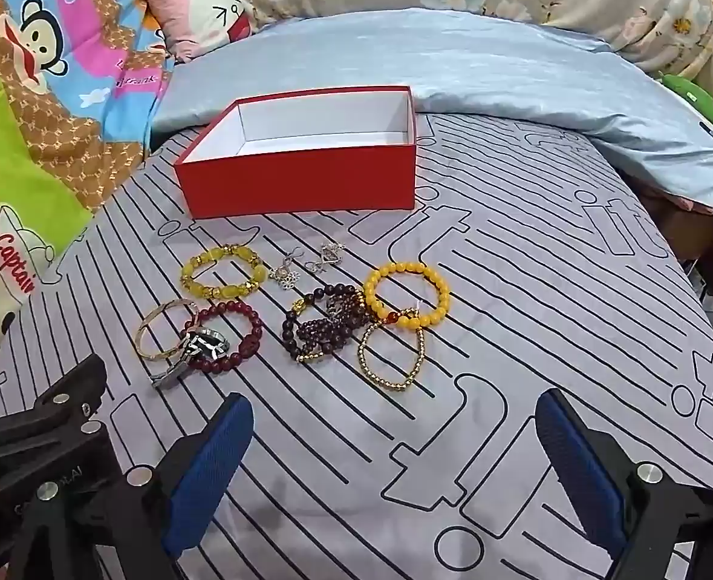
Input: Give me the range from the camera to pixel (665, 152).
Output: Close to 42.9 cm.
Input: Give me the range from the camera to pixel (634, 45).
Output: Close to 78.7 cm.
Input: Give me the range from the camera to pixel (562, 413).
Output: Close to 8.8 cm.
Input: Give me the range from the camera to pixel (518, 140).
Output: Close to 43.2 cm.
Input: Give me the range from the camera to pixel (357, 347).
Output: Close to 24.8 cm.
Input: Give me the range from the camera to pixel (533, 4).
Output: Close to 87.0 cm.
